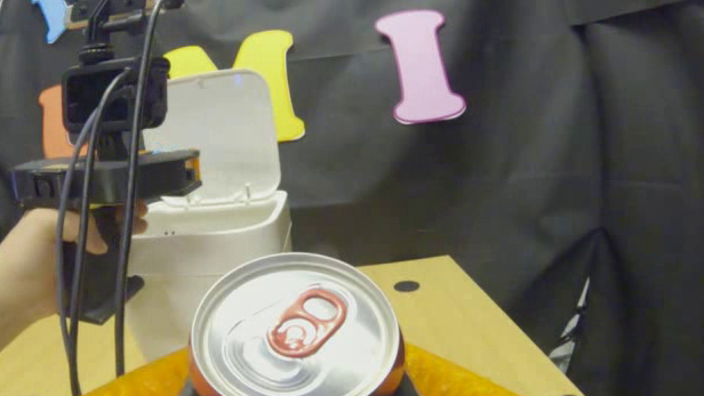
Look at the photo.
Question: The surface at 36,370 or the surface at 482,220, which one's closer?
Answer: In the depth comparison of the surface at 482,220 and the surface at 36,370, the closer one is the surface at 36,370.

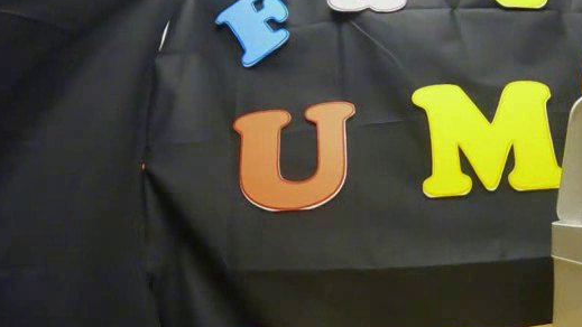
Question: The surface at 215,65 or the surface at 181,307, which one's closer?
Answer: In the depth comparison of the surface at 181,307 and the surface at 215,65, the closer one is the surface at 181,307.

